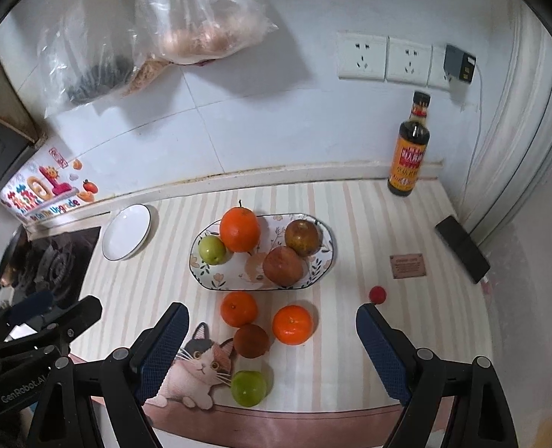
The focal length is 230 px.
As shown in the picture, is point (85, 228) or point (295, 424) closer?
point (295, 424)

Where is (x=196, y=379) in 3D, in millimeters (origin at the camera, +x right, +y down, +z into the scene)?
(-140, 271, 325)

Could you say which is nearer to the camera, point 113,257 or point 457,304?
point 457,304

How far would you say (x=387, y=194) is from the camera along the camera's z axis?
0.493 m

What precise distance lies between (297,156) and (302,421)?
513 mm

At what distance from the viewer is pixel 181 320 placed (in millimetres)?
100

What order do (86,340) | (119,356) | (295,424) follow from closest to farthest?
(119,356), (295,424), (86,340)

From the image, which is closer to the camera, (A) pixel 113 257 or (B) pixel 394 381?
(B) pixel 394 381

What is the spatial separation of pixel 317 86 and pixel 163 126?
315mm

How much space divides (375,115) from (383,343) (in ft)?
1.453

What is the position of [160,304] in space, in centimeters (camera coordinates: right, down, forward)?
(-24.0, 16.3, 42.1)

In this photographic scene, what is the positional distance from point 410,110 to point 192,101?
424 mm

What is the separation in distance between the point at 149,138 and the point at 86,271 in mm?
426

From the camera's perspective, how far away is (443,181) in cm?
49.9

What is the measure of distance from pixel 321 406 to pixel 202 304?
0.934 feet

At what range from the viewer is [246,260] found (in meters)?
0.443

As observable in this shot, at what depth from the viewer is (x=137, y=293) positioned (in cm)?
44.2

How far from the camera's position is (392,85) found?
13.18 inches

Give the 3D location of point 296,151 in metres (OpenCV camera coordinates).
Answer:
(0.045, -0.159, 0.490)

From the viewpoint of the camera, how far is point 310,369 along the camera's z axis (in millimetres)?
318

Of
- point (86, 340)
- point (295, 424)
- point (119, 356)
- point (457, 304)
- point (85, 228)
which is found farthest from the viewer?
point (85, 228)

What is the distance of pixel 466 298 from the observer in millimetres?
326

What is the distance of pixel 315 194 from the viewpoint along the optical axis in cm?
52.1
